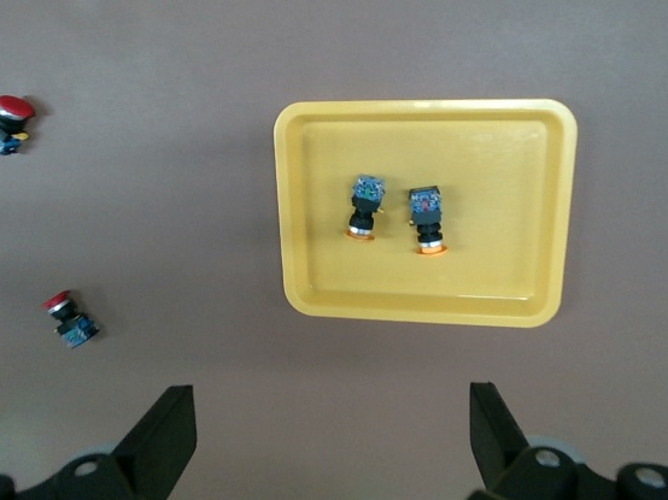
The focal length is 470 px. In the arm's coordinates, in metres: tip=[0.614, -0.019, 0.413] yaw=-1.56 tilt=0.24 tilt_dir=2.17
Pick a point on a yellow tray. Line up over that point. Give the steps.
Yellow tray: pixel (498, 157)
Spot straight below the gripper: (416, 192)
Gap right in the picture ≈ 0.091 m
Gap up in the picture ≈ 0.038 m
Picture right, in the arm's axes = (cos(yaw), sin(yaw)) = (cos(-1.56), sin(-1.56)) = (0.011, -1.000)
Picture up, in the arm's axes = (-sin(yaw), cos(yaw)) = (1.000, 0.011)
Move = gap right × picture right + gap up × picture up = 0.091 × (0.011, -1.000) + 0.038 × (1.000, 0.011) = (0.039, -0.091) m
Goal = tip + move = (0.614, -0.019) + (0.039, -0.091) = (0.653, -0.110) m
Length of the move = √(0.039² + (-0.091)²) = 0.099 m
Lined up before moving (within 0.02 m)? 0.099 ≥ 0.02, so no
